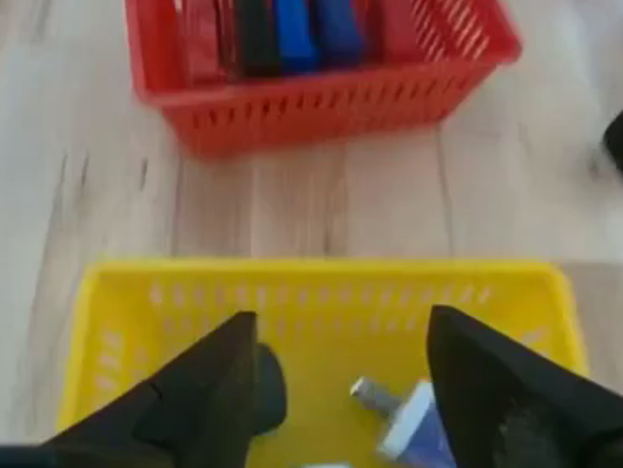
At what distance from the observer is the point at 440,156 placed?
0.262 meters

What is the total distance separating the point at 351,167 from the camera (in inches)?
10.02

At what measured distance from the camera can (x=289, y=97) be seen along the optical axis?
0.210 meters

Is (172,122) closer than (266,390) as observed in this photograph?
No

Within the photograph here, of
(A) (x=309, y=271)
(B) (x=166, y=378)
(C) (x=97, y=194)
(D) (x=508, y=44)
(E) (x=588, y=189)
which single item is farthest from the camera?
(E) (x=588, y=189)

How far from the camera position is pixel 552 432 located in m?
0.064

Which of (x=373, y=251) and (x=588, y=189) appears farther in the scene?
(x=588, y=189)

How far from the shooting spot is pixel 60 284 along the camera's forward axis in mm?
220

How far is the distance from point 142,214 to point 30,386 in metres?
0.082

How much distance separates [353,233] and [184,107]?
0.296 ft

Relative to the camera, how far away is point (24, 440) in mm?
194

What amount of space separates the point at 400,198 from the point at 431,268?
0.082m

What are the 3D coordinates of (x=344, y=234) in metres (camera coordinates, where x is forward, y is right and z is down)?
(0.240, 0.015, 0.000)

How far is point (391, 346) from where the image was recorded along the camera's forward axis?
0.709ft

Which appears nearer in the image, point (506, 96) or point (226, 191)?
point (226, 191)

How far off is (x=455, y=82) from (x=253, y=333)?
0.559 ft

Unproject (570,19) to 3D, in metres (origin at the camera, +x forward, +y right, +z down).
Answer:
(0.309, 0.147, -0.122)

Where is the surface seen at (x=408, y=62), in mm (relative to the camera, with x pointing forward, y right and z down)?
(246, 44, -78)

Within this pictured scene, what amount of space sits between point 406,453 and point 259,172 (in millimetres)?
136

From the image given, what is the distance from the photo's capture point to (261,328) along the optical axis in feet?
0.661

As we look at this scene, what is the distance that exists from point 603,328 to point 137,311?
0.620ft

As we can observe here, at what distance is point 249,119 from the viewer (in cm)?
22.2

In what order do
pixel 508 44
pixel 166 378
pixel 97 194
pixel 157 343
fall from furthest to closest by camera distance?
pixel 97 194 → pixel 508 44 → pixel 157 343 → pixel 166 378
